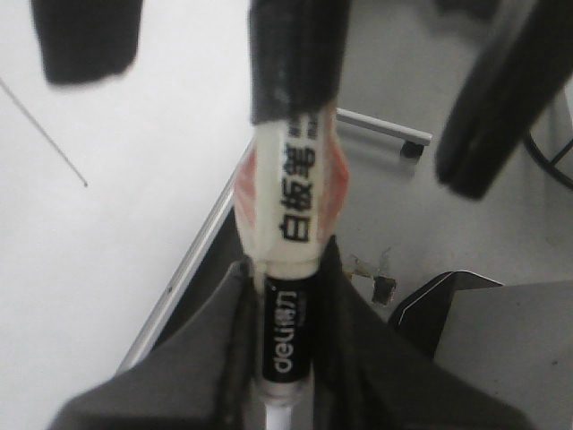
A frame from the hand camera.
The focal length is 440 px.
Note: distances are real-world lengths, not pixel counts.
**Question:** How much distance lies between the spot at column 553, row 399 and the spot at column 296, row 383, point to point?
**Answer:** 0.467 m.

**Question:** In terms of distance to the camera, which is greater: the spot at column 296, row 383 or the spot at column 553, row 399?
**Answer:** The spot at column 553, row 399.

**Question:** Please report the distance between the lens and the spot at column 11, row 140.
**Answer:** 0.289 m.

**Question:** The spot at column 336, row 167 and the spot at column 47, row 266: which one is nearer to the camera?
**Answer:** The spot at column 336, row 167.

